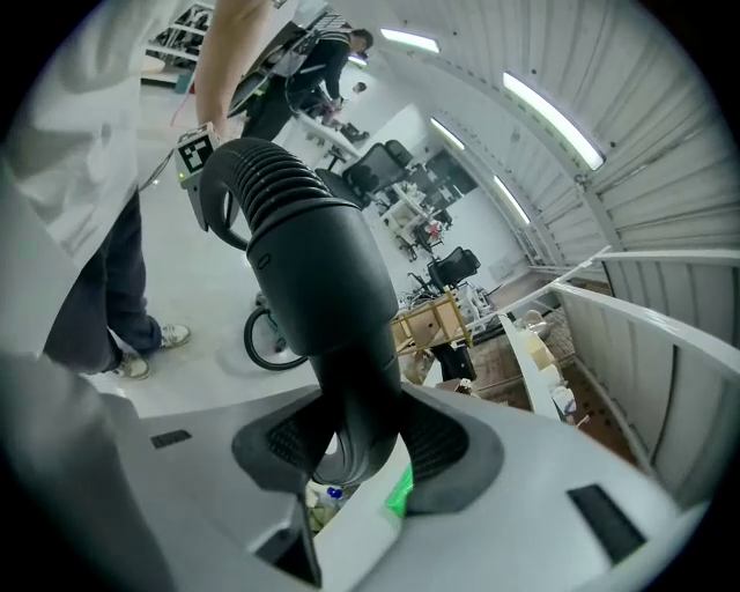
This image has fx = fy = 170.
Estimate how far from the lens pixel (385, 251) is. Measure in feet. Approx. 9.3 ft.
which one closer to camera, the smooth rigid cuff at pixel (318, 279) or pixel (385, 158)? The smooth rigid cuff at pixel (318, 279).
Give me the depth of pixel (489, 244). Measure in feet. Approx. 14.3 ft.
What is the depth value of pixel (230, 257), in feet? Approx. 3.0 ft.
